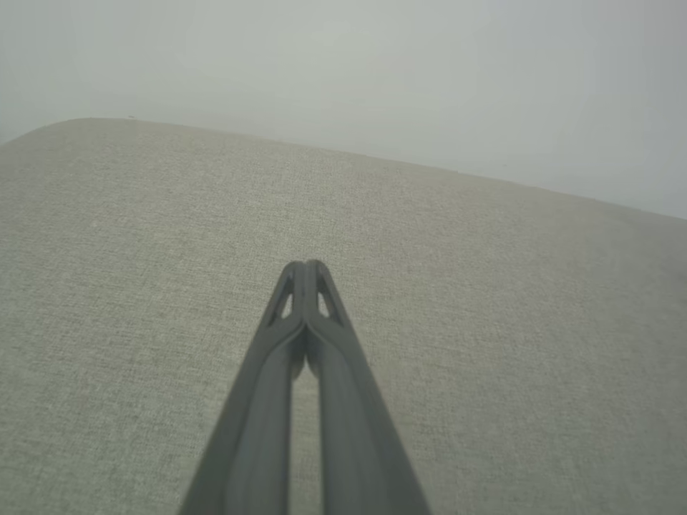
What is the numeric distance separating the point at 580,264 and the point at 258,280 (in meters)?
0.290

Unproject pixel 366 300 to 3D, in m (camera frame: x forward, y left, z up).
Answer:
(0.245, -0.016, -0.029)

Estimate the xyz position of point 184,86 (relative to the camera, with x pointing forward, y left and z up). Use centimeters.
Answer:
(57.6, 27.4, 29.8)

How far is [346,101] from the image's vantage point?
1.923 feet

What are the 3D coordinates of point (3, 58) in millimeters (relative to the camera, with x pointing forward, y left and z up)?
(546, 609, 359)

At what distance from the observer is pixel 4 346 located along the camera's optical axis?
172 mm

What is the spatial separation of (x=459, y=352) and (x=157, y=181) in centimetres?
29.3

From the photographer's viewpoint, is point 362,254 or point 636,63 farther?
point 636,63

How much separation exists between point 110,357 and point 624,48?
0.756 metres

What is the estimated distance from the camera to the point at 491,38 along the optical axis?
20.69 inches

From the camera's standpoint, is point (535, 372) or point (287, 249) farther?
point (287, 249)

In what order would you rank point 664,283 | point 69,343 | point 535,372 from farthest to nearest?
point 664,283 → point 535,372 → point 69,343

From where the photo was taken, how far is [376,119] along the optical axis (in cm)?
60.3

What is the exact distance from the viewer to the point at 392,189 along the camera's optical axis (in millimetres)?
387

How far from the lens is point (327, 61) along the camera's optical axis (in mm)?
548

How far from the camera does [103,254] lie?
0.755ft

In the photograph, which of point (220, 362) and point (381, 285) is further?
point (381, 285)

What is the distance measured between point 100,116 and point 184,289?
0.599 m

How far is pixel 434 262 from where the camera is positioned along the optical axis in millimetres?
290

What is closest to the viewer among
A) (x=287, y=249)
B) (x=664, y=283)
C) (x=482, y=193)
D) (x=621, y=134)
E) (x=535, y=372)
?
(x=535, y=372)

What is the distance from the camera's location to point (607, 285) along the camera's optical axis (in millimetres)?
311

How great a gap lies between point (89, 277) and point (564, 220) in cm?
45.5

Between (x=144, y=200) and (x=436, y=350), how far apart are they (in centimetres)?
25.9
